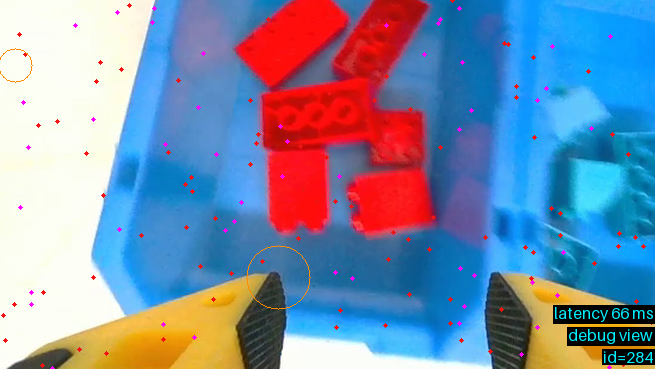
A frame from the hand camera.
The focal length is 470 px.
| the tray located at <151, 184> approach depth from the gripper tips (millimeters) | 82 |
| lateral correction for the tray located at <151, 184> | left |
